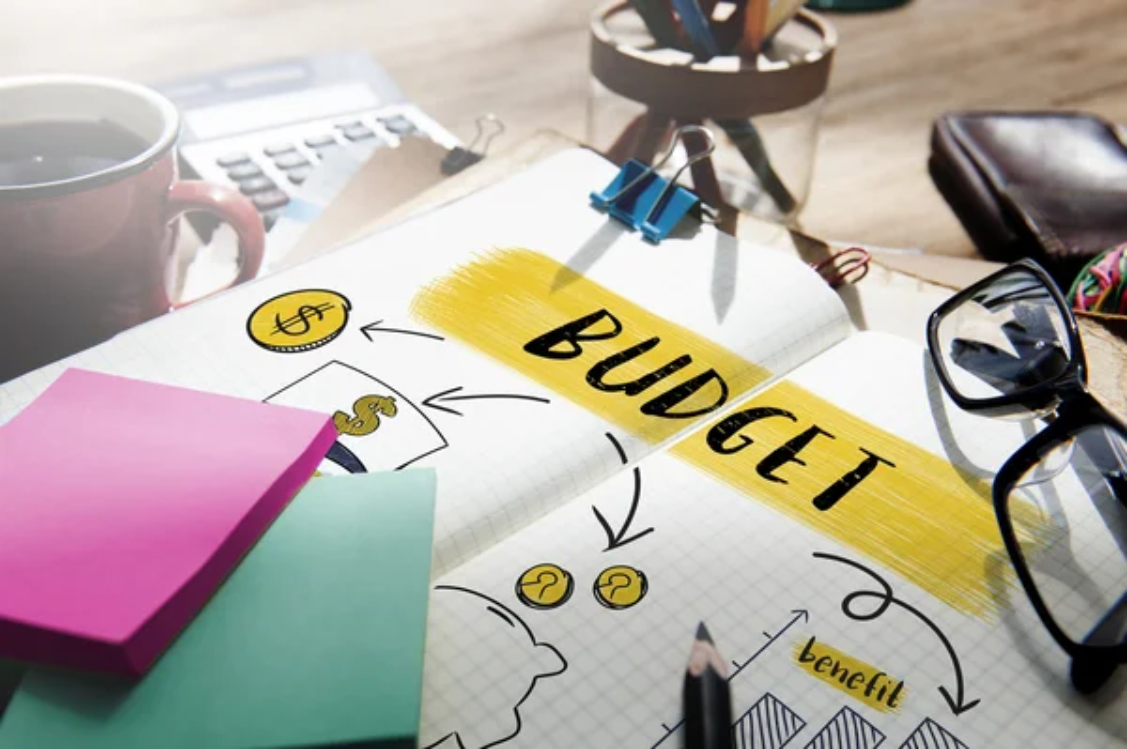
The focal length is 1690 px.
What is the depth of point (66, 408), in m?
0.512
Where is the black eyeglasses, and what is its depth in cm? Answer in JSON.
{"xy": [1056, 464], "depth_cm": 53.2}
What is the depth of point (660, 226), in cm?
61.3
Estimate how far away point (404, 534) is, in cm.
48.4
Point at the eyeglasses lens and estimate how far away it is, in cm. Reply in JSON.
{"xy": [1005, 338], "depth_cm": 59.5}
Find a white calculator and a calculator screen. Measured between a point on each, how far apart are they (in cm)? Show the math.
White calculator: at (292, 121), depth ~ 73.2 cm
Calculator screen: at (278, 109), depth ~ 74.2 cm
Offset across the image ~ 1.0 cm
Depth offset = 74.2 - 73.2 = 1.0 cm
Distance = sqrt(offset across the image**2 + depth offset**2) = sqrt(1.0**2 + 1.0**2) = 1.4 cm
